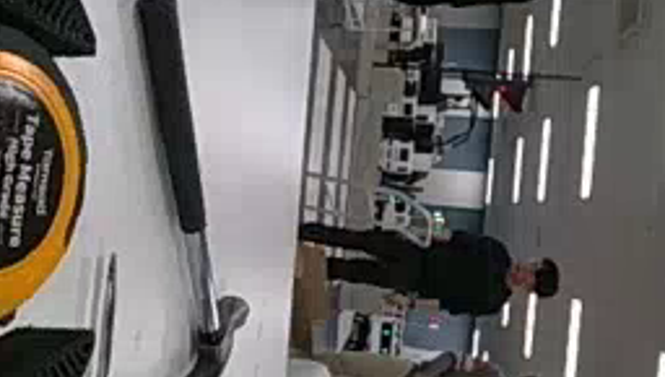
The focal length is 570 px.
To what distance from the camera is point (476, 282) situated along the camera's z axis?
3.507 m

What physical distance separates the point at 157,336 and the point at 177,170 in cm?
9.8

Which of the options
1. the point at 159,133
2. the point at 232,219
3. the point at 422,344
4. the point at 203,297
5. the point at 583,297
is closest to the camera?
the point at 159,133

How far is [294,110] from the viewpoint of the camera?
0.606m

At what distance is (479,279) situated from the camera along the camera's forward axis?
3.505m

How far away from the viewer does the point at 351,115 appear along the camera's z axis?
6573 millimetres

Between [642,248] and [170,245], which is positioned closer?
[170,245]

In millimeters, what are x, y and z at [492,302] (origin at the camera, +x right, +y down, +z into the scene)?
(971, 702, 3518)

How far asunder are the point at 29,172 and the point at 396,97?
6.890 meters

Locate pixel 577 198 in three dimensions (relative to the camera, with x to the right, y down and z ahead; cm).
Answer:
(288.4, 12.4, 685.2)

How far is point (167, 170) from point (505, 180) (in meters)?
9.268

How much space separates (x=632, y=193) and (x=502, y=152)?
13.064ft

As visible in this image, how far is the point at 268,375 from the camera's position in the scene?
591 millimetres

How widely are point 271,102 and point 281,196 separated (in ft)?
0.353

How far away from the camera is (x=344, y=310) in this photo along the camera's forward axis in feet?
23.845

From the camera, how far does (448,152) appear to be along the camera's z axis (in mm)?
9320

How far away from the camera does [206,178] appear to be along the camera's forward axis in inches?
14.73

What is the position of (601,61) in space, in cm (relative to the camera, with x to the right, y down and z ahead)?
(296.1, -141.2, 643.5)

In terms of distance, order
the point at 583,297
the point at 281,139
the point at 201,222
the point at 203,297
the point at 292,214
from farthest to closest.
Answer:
1. the point at 583,297
2. the point at 292,214
3. the point at 281,139
4. the point at 203,297
5. the point at 201,222

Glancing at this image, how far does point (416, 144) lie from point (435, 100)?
82.7 cm

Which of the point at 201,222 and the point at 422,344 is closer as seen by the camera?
the point at 201,222

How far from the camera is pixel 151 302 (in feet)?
1.018

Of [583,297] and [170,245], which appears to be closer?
[170,245]
